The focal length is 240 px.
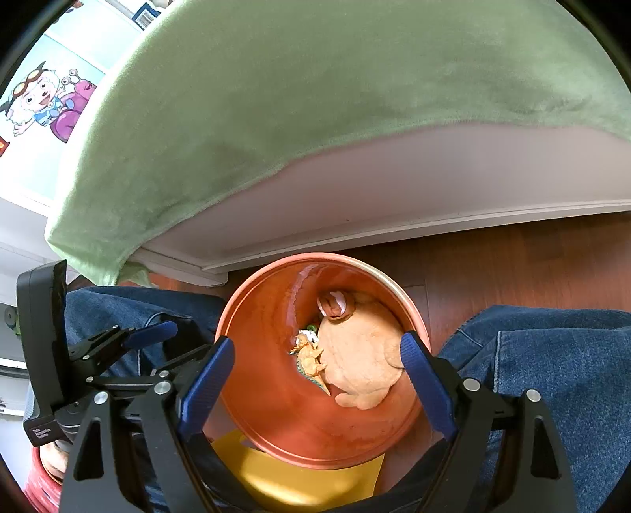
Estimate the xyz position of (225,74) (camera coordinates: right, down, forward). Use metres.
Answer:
(-0.054, -0.116, 0.098)

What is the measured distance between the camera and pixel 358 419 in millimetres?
300

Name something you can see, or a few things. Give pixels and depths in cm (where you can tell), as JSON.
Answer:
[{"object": "small toy dinosaur", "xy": [310, 363], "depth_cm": 39.0}, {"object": "green blanket", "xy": [316, 79], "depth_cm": 11.1}, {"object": "pink-and-white wrapper", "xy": [335, 304], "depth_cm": 35.4}, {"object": "cartoon poster", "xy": [43, 103]}, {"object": "tan plush toy", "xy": [359, 355], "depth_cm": 34.4}, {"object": "yellow stool", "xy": [296, 478], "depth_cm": 22.6}]

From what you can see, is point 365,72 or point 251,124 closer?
point 365,72

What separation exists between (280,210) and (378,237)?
0.595 feet

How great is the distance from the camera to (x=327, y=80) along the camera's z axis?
0.368ft

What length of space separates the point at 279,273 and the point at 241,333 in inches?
3.91

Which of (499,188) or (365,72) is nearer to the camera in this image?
(365,72)

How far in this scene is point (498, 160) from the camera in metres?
0.190

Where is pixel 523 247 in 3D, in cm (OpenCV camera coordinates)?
(43.2, -5.7, 37.4)

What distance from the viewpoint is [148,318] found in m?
0.257

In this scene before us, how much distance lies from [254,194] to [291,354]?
27.6 cm

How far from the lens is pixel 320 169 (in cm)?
21.6

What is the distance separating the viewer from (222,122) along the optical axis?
135mm

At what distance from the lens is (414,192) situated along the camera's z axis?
270 mm

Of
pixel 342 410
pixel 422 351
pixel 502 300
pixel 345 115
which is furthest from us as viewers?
pixel 502 300

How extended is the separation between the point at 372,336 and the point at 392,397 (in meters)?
0.098

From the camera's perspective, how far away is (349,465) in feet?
0.603
